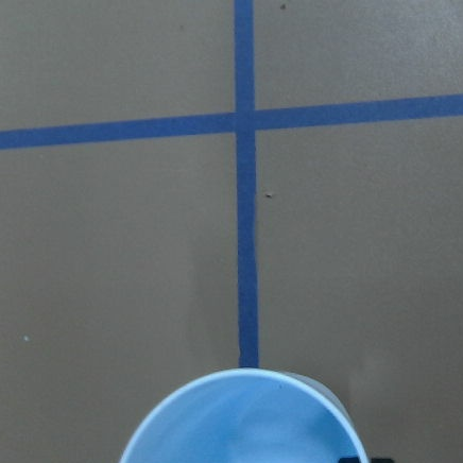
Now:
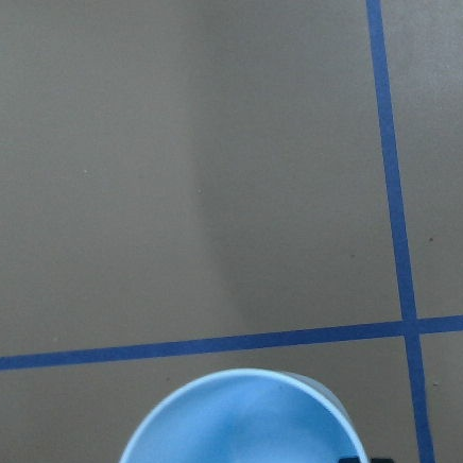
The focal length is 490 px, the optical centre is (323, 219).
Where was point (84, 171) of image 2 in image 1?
out of view
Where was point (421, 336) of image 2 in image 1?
[256, 132]
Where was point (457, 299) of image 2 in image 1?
[308, 86]
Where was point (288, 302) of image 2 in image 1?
[94, 85]
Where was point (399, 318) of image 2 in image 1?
[232, 109]
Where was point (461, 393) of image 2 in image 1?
[300, 208]
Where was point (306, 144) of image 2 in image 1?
out of view
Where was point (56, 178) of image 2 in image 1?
out of view
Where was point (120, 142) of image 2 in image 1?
out of view
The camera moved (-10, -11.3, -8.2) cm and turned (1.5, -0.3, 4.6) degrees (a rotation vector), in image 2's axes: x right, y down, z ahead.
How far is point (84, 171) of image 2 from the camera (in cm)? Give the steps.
In image 1: out of view, so can't triangulate
Estimated depth ~ 37.7 cm
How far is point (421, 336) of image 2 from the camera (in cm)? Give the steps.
In image 1: (256, 132)
Lens distortion: small
Without the rotation = (256, 132) rotated by (-1.5, 0.3, -4.6) degrees = (253, 151)
Shift in y = 151 - 336 = -185 px
Pixels from centre = 151 - 219 = -68 px
Depth = (focal length * move down - pixels from centre * move ahead) / shift = (490 * (-11.3) - (-68) * (-8.2)) / (-185) = (-5537 - 557.6) / (-185) = -6094.6 / (-185) = 32.9 cm
